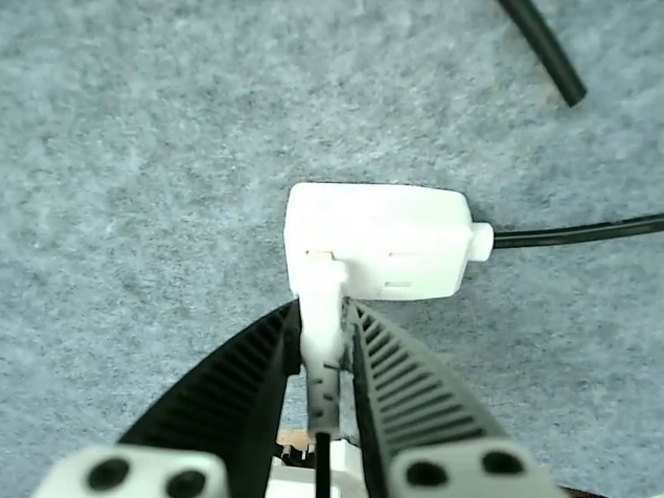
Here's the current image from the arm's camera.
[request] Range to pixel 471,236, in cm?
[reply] Somewhere near 12 centimeters.
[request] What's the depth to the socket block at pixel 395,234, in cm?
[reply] The camera is 12 centimeters from the socket block at pixel 395,234.
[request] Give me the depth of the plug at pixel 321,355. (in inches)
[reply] 5 inches or so.
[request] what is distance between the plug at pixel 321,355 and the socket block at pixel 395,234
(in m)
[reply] Approximately 0.04 meters.
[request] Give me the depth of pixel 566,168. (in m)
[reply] About 0.12 meters from the camera.
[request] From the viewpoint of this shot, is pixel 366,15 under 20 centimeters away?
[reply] yes
